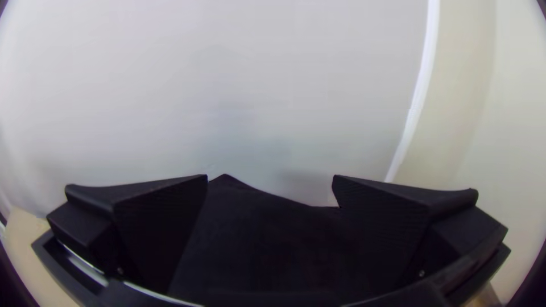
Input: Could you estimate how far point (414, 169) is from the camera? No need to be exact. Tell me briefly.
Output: Roughly 46 centimeters.
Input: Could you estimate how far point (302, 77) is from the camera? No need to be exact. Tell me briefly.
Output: Roughly 31 centimeters.
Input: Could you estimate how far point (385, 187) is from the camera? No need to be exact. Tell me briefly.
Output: Roughly 6 centimeters.
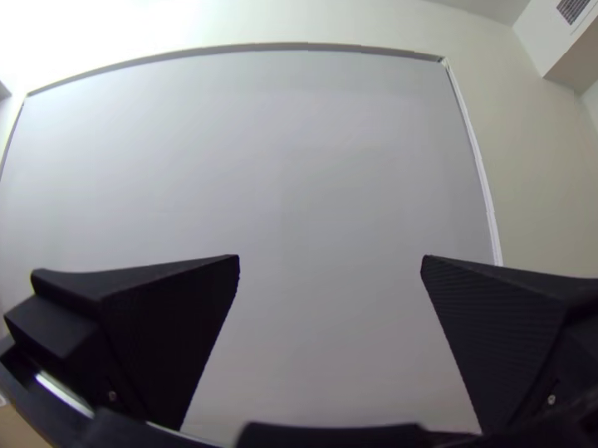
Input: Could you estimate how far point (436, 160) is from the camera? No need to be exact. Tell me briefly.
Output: Roughly 66 centimeters.
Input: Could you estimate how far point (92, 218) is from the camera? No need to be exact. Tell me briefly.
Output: Roughly 67 centimeters.
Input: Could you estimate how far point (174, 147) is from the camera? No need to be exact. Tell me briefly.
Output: Roughly 69 centimeters.
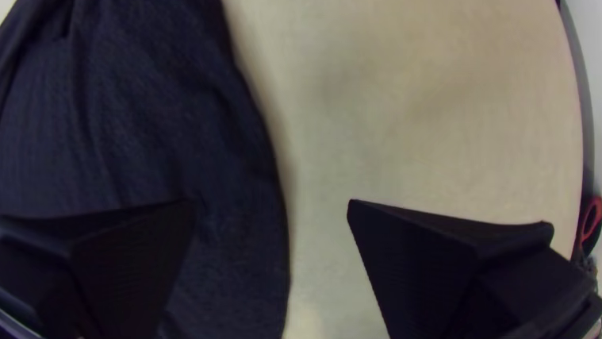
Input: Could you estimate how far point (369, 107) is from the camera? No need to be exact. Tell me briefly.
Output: Roughly 16 centimeters.
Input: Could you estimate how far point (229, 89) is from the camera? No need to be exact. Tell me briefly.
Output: Roughly 16 centimeters.
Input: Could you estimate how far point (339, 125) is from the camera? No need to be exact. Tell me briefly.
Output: Roughly 16 centimeters.
